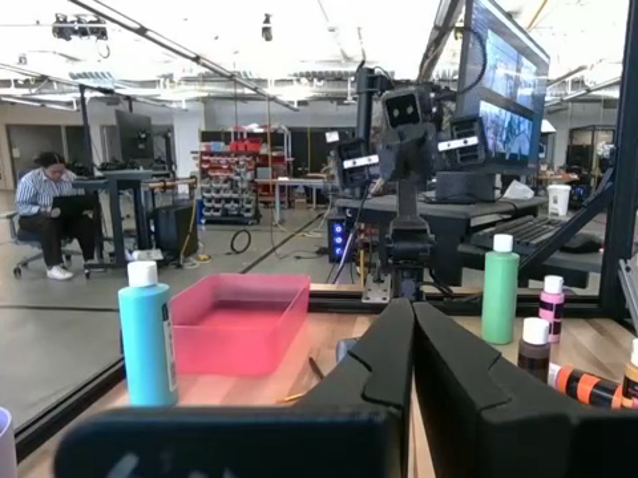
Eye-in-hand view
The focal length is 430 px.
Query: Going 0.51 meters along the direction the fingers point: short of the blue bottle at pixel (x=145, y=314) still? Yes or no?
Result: no
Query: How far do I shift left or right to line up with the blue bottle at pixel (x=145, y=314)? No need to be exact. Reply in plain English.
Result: The arm's lateral step to align the jaws with the blue bottle at pixel (x=145, y=314) is 0.24 meters to the left.
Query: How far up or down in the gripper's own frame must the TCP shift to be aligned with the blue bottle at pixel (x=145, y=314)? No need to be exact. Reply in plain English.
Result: The up/down offset of the blue bottle at pixel (x=145, y=314) from the tool axis, in the gripper frame, is 0.16 meters down.
